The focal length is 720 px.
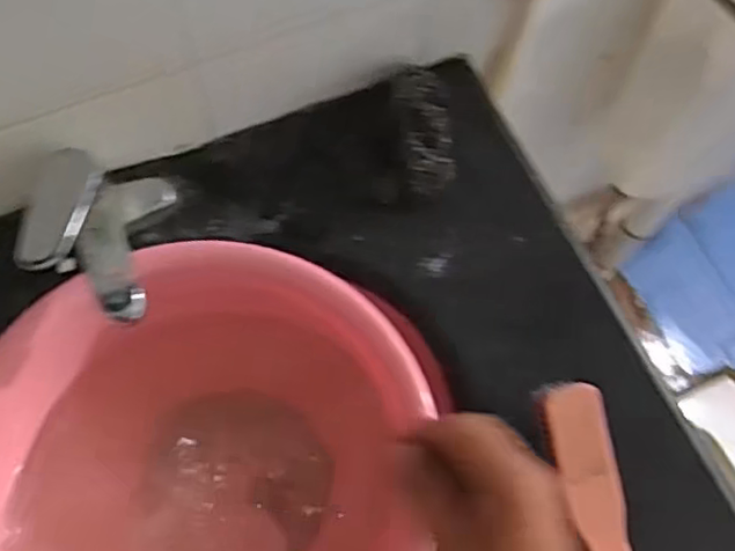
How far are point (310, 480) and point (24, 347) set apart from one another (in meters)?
0.247

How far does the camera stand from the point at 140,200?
1.903ft

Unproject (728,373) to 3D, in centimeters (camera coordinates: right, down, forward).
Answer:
(69.0, 18.7, 139.8)

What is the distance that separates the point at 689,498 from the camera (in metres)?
0.544

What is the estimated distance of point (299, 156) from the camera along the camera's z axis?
63.4cm

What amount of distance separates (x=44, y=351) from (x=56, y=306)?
3.7cm

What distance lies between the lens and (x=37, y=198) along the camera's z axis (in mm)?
500

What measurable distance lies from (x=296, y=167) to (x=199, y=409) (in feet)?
0.731

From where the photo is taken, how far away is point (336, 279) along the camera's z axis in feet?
1.886

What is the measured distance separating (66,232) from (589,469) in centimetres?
39.1

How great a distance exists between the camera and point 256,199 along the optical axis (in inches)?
24.20

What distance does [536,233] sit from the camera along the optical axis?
23.66 inches

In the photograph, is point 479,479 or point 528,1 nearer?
point 479,479

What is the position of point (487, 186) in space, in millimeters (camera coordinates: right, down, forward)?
(103, -76, 623)

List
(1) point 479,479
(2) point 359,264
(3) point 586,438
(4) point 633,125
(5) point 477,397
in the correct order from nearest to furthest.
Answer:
1. (1) point 479,479
2. (3) point 586,438
3. (5) point 477,397
4. (2) point 359,264
5. (4) point 633,125

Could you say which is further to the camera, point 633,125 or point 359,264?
point 633,125

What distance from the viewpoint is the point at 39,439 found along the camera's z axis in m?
0.574

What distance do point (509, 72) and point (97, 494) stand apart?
0.517m

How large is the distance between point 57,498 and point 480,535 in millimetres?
348

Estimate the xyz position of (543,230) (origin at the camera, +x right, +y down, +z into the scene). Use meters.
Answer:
(0.145, -0.037, 0.601)

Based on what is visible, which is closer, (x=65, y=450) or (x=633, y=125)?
(x=65, y=450)

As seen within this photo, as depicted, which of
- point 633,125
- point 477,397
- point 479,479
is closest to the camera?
point 479,479

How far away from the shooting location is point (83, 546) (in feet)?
1.769
